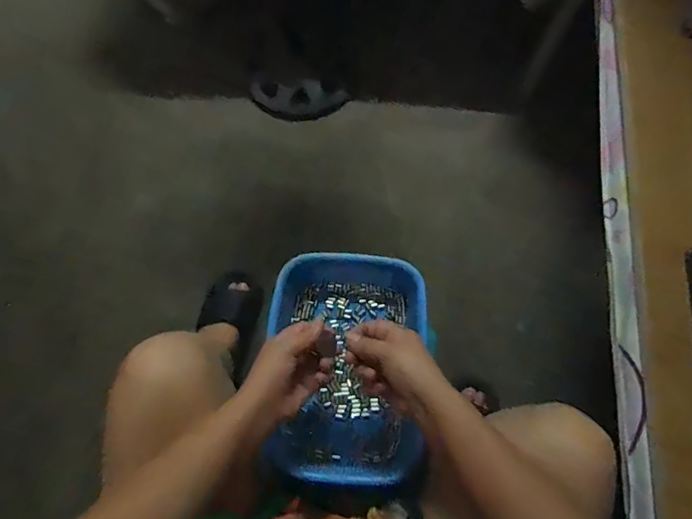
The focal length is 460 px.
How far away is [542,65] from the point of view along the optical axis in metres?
0.933

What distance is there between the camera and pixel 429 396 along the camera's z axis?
0.457m

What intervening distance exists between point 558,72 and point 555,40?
0.207 feet

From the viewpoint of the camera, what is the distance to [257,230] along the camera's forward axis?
97.4cm

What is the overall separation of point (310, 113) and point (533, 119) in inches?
21.78

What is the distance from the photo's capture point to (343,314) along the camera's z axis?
679 millimetres

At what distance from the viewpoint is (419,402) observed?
0.462 metres

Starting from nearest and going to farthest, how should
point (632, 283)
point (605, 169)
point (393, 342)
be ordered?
1. point (393, 342)
2. point (632, 283)
3. point (605, 169)

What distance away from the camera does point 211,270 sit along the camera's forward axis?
93.2cm

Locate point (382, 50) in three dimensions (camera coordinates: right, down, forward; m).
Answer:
(0.087, -0.502, 1.094)

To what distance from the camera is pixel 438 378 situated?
46.0 centimetres

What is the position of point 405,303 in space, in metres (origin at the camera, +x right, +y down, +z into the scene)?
(0.088, 0.065, 0.677)

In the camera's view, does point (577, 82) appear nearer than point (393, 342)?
No

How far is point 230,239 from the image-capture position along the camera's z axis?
37.36 inches

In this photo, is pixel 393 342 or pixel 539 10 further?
pixel 539 10

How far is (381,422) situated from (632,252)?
0.392 m

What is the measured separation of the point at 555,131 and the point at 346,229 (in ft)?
1.565

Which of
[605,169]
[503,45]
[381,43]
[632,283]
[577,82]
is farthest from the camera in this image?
[381,43]

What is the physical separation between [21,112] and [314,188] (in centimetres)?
80.4

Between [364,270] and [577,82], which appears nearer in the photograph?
[364,270]

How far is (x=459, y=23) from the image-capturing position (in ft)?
3.306

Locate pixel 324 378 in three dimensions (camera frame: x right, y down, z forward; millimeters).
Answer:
(-24, 131, 506)

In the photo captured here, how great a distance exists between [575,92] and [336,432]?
77.1 centimetres
